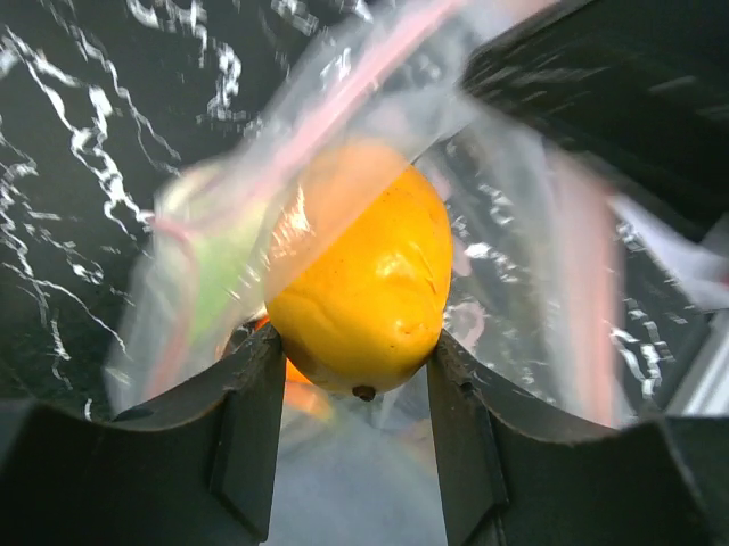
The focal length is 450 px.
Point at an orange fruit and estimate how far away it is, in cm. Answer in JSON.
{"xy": [358, 321], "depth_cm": 11.1}
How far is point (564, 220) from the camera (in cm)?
46.0
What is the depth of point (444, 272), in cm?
12.9
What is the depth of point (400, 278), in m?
0.115
